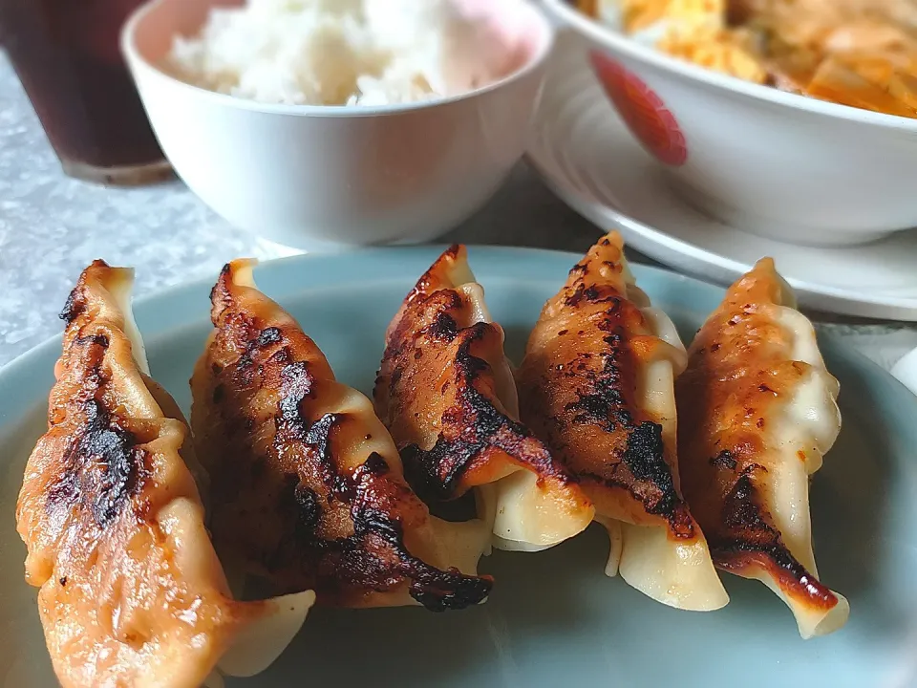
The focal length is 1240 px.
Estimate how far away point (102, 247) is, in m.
0.36
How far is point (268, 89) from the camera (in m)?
0.32
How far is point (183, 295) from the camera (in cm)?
30.3
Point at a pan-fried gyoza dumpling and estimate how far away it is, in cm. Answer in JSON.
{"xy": [759, 442], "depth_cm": 25.5}
